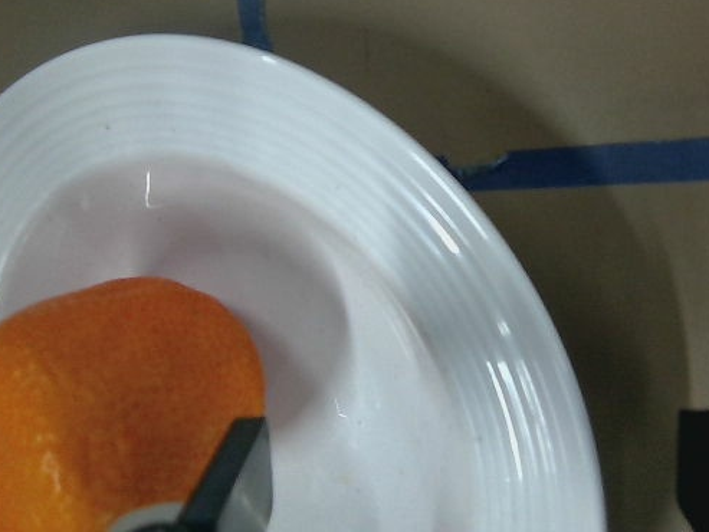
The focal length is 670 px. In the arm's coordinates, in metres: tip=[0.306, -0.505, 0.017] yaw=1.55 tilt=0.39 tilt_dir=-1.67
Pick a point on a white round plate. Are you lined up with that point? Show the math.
White round plate: at (204, 164)
Going straight down, the gripper lands at: (469, 427)
Error right in the image ≈ -0.068 m
Error up in the image ≈ 0.064 m
Image right, in the arm's axes = (cos(yaw), sin(yaw)) = (cos(1.55), sin(1.55)) = (0.021, 1.000)
Image up, in the arm's axes = (-sin(yaw), cos(yaw)) = (-1.000, 0.021)
Move = error right * image right + error up * image up = -0.068 * (0.021, 1.000) + 0.064 * (-1.000, 0.021) = (-0.065, -0.067) m
Target = tip + move = (0.306, -0.505) + (-0.065, -0.067) = (0.241, -0.572) m
Length of the move = sqrt((-0.065)^2 + (-0.067)^2) = 0.093 m
Lined up (within 0.02 m)? 0.093 >= 0.02, so no
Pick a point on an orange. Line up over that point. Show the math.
Orange: at (98, 399)
Going straight down, the gripper lands at: (469, 427)
Error right in the image ≈ -0.073 m
Error up in the image ≈ 0.012 m
Image right, in the arm's axes = (cos(yaw), sin(yaw)) = (cos(1.55), sin(1.55)) = (0.021, 1.000)
Image up, in the arm's axes = (-sin(yaw), cos(yaw)) = (-1.000, 0.021)
Move = error right * image right + error up * image up = -0.073 * (0.021, 1.000) + 0.012 * (-1.000, 0.021) = (-0.014, -0.073) m
Target = tip + move = (0.306, -0.505) + (-0.014, -0.073) = (0.292, -0.578) m
Length of the move = sqrt((-0.014)^2 + (-0.073)^2) = 0.074 m
Lined up before moving (within 0.02 m)? 0.074 >= 0.02, so no
